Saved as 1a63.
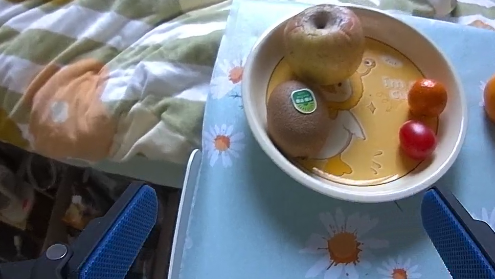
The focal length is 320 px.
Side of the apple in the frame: right.
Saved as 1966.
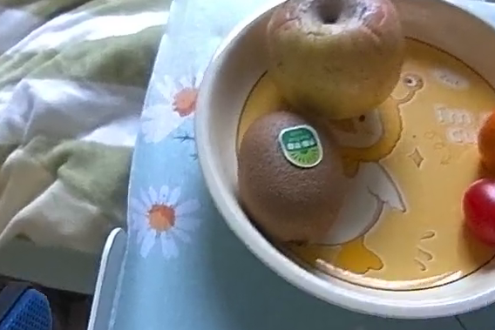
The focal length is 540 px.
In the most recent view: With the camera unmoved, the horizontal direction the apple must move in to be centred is left.
